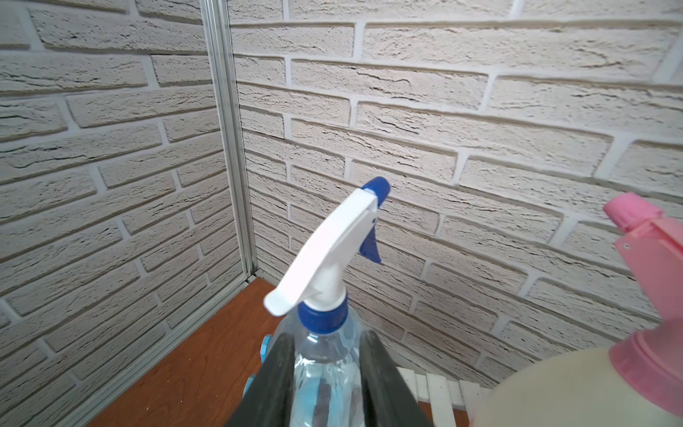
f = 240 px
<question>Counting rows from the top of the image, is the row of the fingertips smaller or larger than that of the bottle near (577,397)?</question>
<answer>smaller</answer>
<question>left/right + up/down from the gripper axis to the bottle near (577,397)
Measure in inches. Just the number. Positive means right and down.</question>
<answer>5.4, 2.3</answer>
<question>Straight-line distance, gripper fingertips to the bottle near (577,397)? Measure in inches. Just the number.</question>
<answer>5.9</answer>
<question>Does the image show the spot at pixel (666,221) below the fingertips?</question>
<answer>no</answer>
